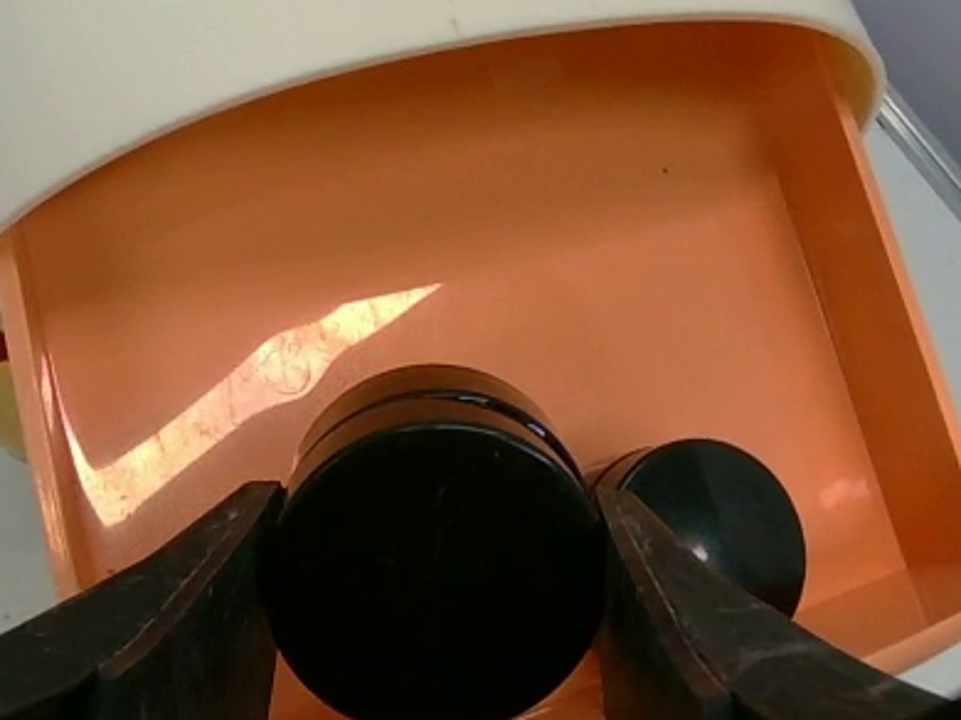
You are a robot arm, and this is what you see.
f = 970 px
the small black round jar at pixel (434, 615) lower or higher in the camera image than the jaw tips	lower
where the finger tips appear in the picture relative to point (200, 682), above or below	above
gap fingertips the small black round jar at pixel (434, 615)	2.6 centimeters
